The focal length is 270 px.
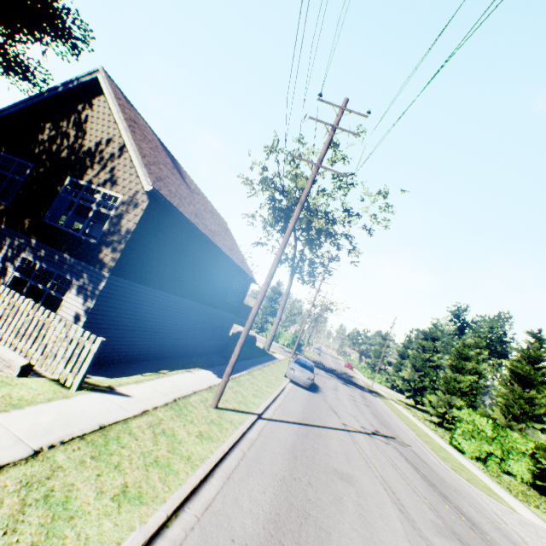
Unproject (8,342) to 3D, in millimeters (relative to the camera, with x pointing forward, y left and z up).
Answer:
(6855, 6652, -1746)

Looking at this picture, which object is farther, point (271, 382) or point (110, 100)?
point (271, 382)

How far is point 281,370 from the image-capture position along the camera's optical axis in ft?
68.4

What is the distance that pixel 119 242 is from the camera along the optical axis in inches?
392

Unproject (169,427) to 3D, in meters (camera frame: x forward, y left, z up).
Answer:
(6.28, 2.38, -3.56)

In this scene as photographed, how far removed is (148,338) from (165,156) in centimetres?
960

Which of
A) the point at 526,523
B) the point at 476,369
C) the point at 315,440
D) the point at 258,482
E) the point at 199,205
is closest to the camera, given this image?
the point at 258,482

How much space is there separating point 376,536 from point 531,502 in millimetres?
15020

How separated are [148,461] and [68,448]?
1.29 meters

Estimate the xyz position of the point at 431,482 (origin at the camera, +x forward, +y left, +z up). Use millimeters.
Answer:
(10500, -6087, -8055)

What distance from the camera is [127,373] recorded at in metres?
11.2

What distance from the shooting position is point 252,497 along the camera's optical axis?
5.31m

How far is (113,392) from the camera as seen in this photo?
6789 millimetres

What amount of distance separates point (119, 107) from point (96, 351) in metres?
9.96

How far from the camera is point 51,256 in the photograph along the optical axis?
1036 centimetres

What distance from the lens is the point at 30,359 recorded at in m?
6.62

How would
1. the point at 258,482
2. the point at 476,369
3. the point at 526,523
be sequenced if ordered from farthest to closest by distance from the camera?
the point at 476,369
the point at 526,523
the point at 258,482

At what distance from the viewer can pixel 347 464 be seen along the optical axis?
8.82 m

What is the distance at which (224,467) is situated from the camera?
5883 mm

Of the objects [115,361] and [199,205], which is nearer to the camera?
[115,361]

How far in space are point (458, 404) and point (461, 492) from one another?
2113cm

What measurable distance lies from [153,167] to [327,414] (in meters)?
14.3

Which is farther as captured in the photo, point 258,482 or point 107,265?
point 107,265
